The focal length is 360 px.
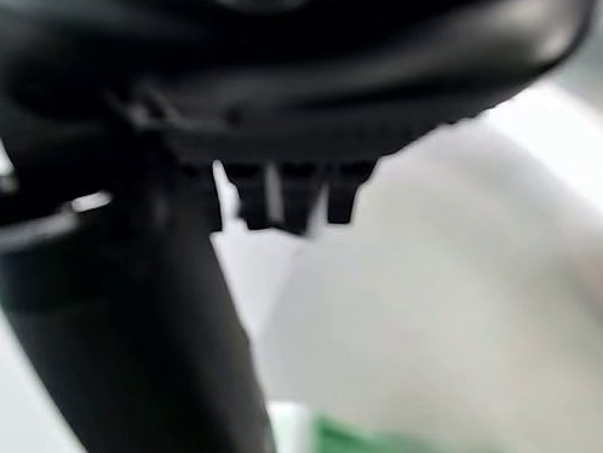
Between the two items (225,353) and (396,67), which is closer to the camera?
(396,67)

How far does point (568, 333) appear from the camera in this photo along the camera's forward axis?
168 millimetres

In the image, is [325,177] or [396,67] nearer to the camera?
[396,67]

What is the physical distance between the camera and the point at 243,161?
72 mm

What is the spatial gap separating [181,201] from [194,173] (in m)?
0.011

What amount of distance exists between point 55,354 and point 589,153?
0.790 feet

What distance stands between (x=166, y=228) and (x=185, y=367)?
0.027 meters

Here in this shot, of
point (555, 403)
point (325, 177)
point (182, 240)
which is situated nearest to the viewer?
point (182, 240)

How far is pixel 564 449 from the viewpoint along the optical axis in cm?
15.2

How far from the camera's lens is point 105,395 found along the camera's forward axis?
0.208ft

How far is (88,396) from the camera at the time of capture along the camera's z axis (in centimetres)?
6.3

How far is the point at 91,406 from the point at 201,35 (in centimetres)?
6.4

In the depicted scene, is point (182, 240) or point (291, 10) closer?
point (291, 10)

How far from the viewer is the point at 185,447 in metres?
0.074

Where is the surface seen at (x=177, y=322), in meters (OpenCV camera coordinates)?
(-0.022, 0.017, 0.065)

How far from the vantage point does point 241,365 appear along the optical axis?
8.1 centimetres

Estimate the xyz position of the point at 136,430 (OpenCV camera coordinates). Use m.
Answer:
(-0.031, 0.038, 0.068)

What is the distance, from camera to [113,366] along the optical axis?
6.1 cm

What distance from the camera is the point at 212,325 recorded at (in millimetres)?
72

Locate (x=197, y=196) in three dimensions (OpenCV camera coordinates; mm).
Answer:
(-21, -6, 75)

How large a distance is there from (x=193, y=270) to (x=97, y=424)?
33 mm

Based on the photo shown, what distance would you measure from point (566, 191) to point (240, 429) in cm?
20.2

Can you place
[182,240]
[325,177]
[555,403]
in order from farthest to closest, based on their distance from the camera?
[555,403] → [325,177] → [182,240]
